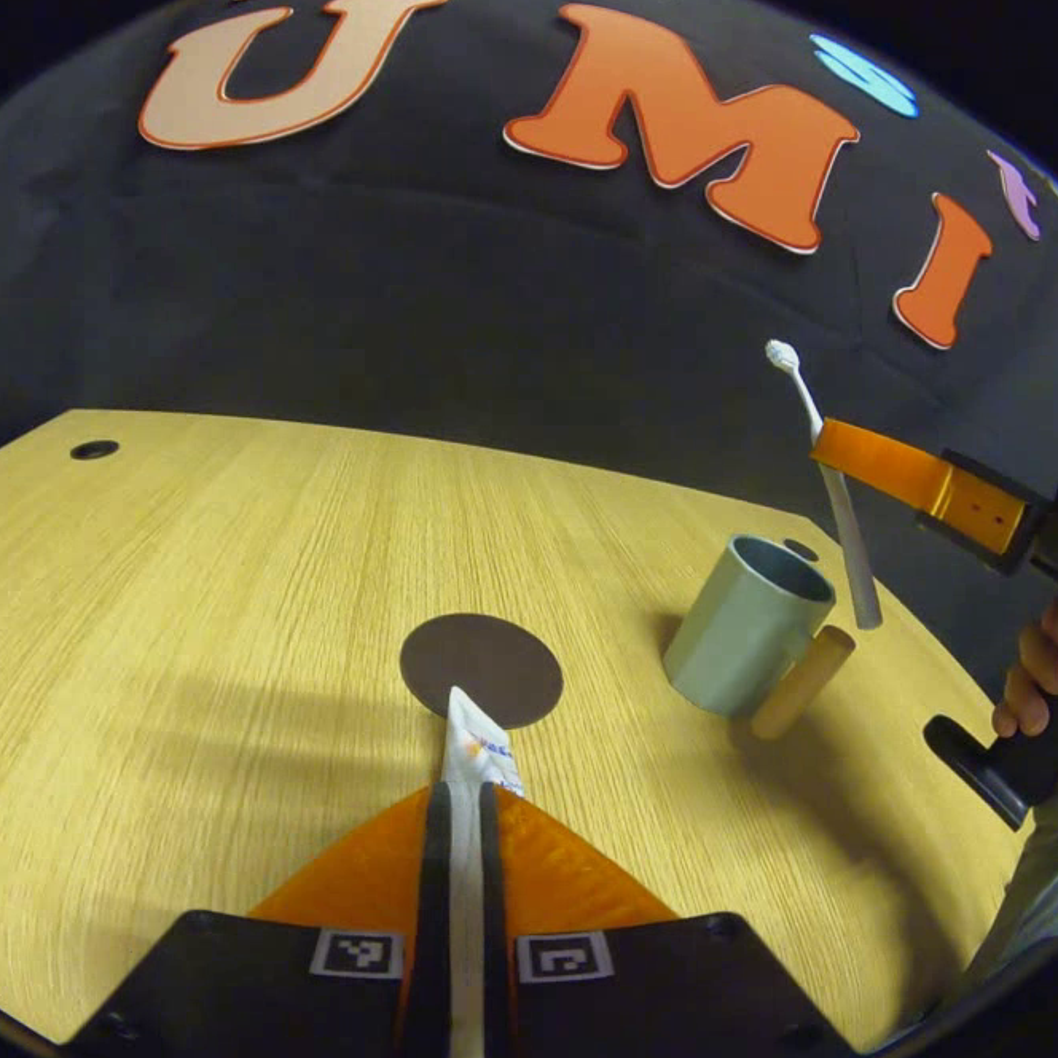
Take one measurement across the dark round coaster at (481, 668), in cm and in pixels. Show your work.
True span ≈ 9.8 cm
Opposite edges: (400, 652), (562, 684)
Span in pixels = √((562 - 400)² + (684 - 652)²) = 165 px
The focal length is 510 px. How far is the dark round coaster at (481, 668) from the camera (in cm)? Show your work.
Distance from the camera = focal length × true span / span in pixels = 510 × 9.8 / 165 = 30.3 cm
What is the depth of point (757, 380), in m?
0.515
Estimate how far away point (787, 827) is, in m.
0.218
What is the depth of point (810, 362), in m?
0.495
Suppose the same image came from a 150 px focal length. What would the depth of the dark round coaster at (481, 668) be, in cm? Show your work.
Distance from the camera = focal length × true span / span in pixels = 150 × 9.8 / 165 = 8.9 cm
